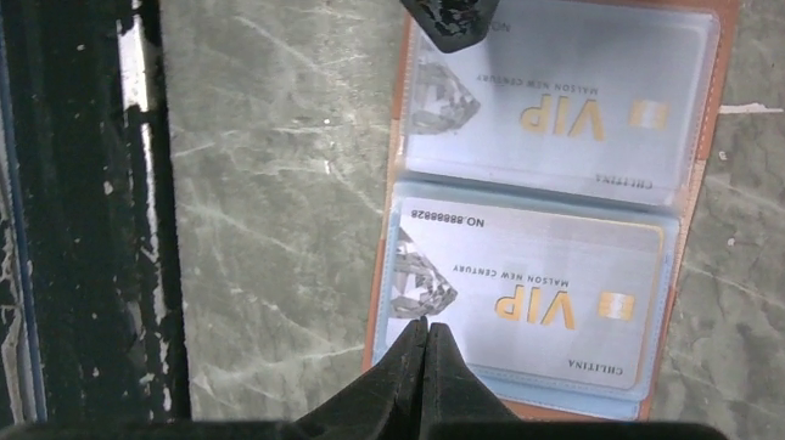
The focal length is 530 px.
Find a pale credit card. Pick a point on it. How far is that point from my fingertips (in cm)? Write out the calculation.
Where the fingertips would meet: pixel (427, 333), depth ≈ 14.9 cm
Pale credit card: pixel (536, 281), depth ≈ 17.1 cm
Ahead = object depth − fingertip depth = 17.1 − 14.9 = 2.2 cm
Right of the fingertips ≈ 3.4 cm
Down from the fingertips ≈ -1.4 cm
Total distance = √(ahead² + right² + down²) = √(2.2² + 3.4² + (-1.4)²) = 4.3 cm
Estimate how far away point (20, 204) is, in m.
0.21
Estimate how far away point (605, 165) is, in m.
0.17
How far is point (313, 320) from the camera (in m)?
0.20
